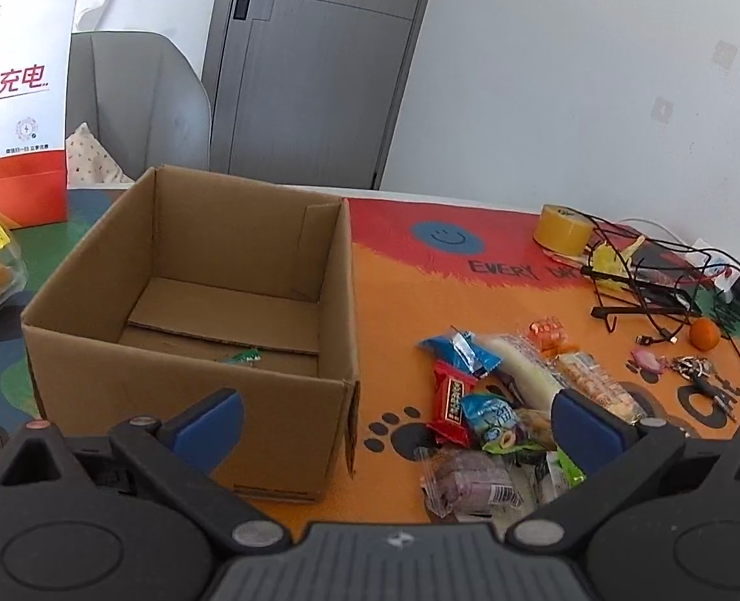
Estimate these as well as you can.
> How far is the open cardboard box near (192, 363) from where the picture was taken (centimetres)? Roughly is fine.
About 18 centimetres.
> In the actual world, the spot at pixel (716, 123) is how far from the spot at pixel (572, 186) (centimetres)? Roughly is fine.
About 43 centimetres.
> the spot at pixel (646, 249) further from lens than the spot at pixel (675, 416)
Yes.
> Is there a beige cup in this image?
No.
